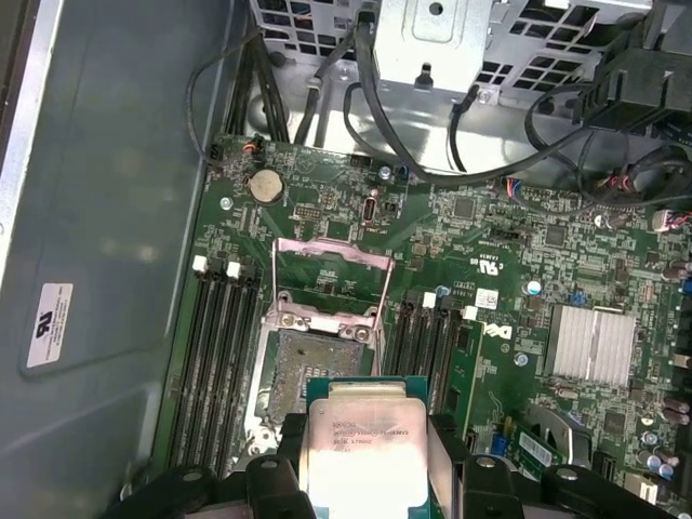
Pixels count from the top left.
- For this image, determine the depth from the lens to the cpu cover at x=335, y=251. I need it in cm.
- 26.3 centimeters.
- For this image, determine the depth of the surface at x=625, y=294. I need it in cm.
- 25.9 centimeters.
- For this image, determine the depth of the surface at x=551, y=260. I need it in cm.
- 26.2 centimeters.
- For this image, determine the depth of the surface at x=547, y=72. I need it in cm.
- 25.2 centimeters.
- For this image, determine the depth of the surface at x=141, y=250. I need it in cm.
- 21.0 centimeters.
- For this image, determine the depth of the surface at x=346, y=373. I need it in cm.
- 25.7 centimeters.
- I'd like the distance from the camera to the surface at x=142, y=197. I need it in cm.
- The depth is 20.0 centimeters.
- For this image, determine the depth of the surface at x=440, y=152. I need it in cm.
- The surface at x=440, y=152 sits about 28.0 centimeters away.
